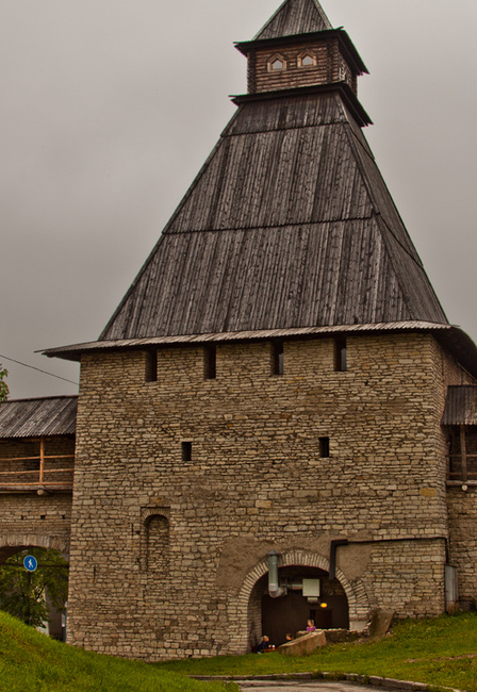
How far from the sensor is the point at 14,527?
23872 mm

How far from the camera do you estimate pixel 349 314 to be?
855 inches

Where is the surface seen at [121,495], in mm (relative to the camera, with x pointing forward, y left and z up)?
(22184, 2852, -3659)

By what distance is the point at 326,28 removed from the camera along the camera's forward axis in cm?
2687

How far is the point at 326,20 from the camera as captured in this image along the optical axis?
27.2 metres

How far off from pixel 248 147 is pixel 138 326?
6420mm

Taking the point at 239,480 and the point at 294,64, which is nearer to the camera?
the point at 239,480

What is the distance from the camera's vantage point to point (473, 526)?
21.0 metres

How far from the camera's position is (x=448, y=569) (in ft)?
65.9

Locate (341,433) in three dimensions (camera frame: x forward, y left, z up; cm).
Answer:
(2097, -238, -203)

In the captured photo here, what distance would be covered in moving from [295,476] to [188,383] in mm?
3509

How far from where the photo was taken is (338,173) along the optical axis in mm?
24402

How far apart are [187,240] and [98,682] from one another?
1625cm

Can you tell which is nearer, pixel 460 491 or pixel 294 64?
pixel 460 491

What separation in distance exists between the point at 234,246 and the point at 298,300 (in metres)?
2.75

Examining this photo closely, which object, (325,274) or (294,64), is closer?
(325,274)

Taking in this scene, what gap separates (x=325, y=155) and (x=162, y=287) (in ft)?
19.1

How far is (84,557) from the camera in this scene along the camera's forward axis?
2222cm

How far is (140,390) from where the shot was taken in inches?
893

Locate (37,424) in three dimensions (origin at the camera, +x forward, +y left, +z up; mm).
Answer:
(24311, 5385, -2099)

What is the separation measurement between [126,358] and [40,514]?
475cm
